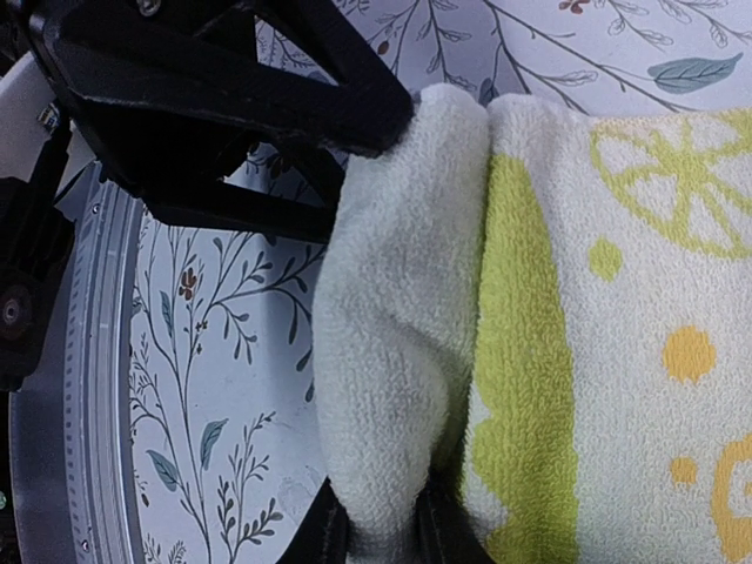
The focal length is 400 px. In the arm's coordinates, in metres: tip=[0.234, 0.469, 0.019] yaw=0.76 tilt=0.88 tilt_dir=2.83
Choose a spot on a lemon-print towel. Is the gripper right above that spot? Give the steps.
Lemon-print towel: at (609, 437)
Going straight down, the gripper lands at: (383, 484)
Error right in the image ≈ 0.056 m
Error up in the image ≈ 0.011 m
Image right, in the arm's axes = (cos(yaw), sin(yaw)) = (cos(0.76), sin(0.76)) = (0.725, 0.689)
Image up, in the arm's axes = (-sin(yaw), cos(yaw)) = (-0.689, 0.725)
Move = error right × image right + error up × image up = 0.056 × (0.725, 0.689) + 0.011 × (-0.689, 0.725) = (0.033, 0.047) m
New position = tip + move = (0.234, 0.469) + (0.033, 0.047) = (0.267, 0.516) m
Distance to move = √(0.033² + 0.047²) = 0.057 m
Lined up (within 0.02 m)? 0.057 ≥ 0.02, so no
